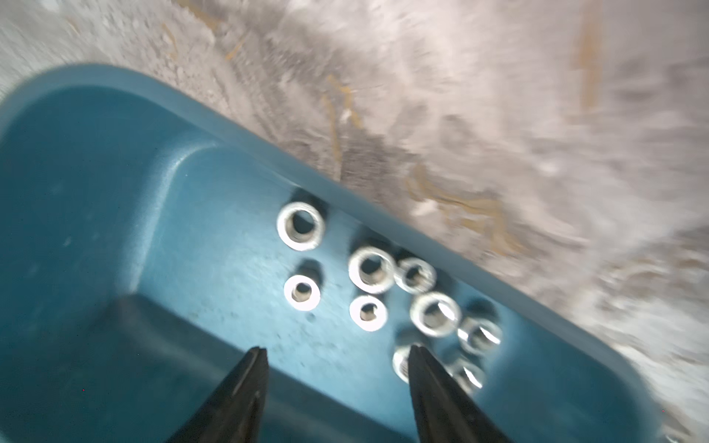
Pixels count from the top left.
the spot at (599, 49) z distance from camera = 116 mm
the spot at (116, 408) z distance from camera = 114 mm
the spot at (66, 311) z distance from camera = 112 mm
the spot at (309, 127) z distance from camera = 131 mm
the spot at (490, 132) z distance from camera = 126 mm
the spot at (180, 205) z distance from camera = 140 mm
